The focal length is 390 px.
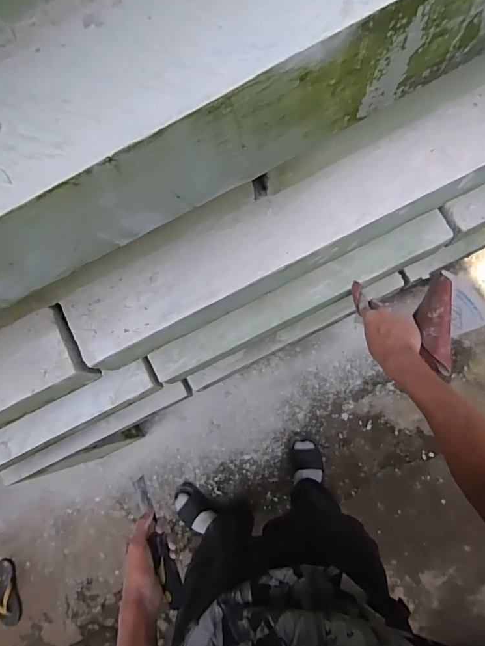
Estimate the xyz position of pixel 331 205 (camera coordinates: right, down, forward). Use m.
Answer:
(0.102, -0.133, 0.461)

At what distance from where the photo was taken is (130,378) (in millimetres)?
741

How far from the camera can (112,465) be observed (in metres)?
1.495

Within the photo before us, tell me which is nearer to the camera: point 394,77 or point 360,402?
point 394,77

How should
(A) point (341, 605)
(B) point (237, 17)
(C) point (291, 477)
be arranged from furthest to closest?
(C) point (291, 477) → (A) point (341, 605) → (B) point (237, 17)

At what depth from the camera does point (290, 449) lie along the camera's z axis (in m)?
1.448

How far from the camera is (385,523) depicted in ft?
4.492

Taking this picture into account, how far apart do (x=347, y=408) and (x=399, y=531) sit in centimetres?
47.5

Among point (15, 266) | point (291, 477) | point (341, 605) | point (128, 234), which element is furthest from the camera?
point (291, 477)

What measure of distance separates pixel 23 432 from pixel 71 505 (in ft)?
3.119

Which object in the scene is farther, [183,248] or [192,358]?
[192,358]

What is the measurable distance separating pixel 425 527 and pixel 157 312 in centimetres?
138.0

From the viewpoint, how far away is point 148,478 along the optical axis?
1.458 meters

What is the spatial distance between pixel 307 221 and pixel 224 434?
3.851ft

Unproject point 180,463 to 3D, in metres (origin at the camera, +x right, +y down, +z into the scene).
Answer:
(-0.239, 0.545, 1.468)

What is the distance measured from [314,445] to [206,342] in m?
0.864

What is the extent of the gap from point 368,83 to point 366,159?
9.94 inches

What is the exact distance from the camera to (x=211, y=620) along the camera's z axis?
0.422 m

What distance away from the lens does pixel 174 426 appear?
4.899 feet

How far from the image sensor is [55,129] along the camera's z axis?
0.632ft

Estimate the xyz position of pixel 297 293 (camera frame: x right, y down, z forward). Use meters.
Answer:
(0.101, -0.052, 0.726)

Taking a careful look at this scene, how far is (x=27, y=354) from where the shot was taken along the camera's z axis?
0.467 m

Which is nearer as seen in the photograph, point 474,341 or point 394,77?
point 394,77
